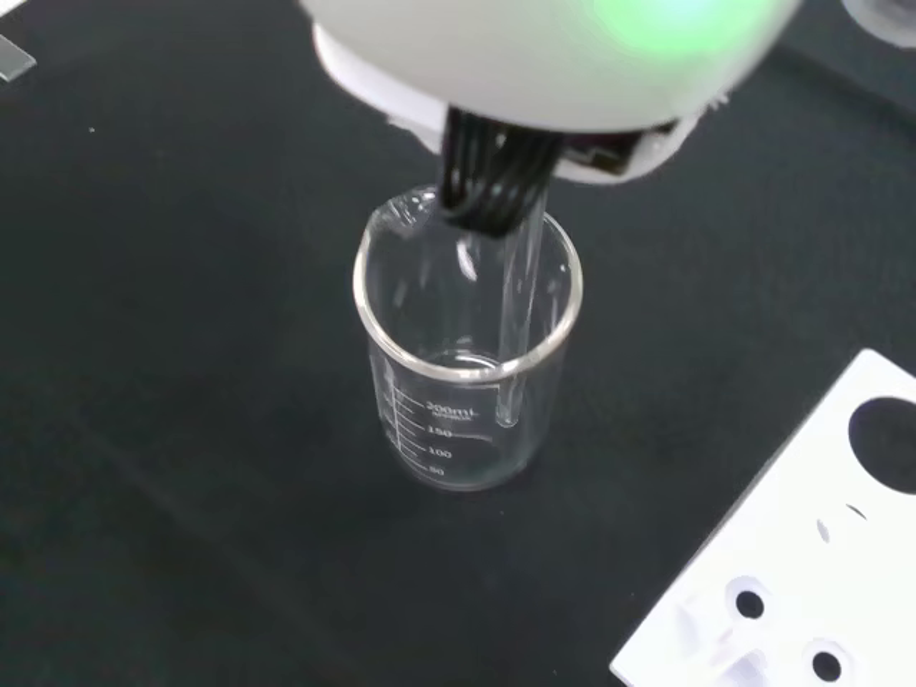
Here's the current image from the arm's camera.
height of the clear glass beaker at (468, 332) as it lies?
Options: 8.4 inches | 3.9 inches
3.9 inches
